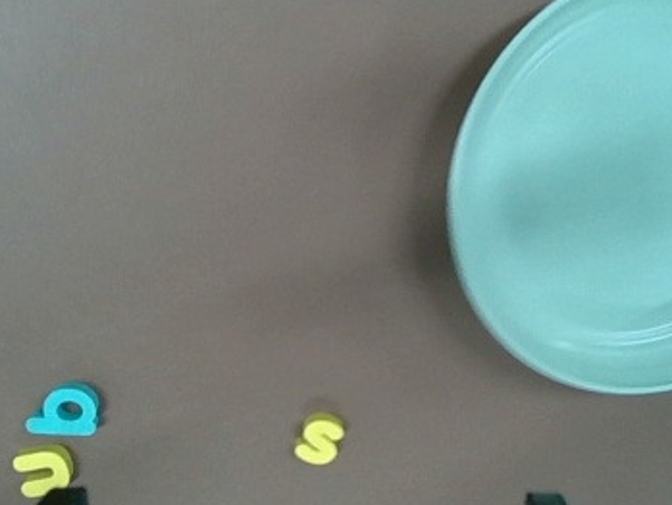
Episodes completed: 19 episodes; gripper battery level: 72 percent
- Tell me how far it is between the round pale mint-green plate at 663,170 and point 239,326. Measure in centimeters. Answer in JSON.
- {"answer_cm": 21.3}
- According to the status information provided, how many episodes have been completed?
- A total of 19 episodes have been completed.
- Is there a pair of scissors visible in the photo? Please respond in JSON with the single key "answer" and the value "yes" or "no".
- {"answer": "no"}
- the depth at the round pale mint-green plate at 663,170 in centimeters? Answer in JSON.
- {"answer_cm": 34.4}
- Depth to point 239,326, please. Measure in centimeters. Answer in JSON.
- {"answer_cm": 35.7}
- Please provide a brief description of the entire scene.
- The photo shows a plain grey-brown surface with a pale turquoise plate partly in view on the right. Toward the bottom are a blue letter-shaped piece and two yellow ones, with two of the pieces close together at the lower left. Small dark tips, apparently those of the gripper, appear at the bottom edge.
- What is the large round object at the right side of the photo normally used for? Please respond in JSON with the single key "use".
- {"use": "holding or serving food"}
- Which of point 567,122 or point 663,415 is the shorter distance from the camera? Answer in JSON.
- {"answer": "point 567,122"}
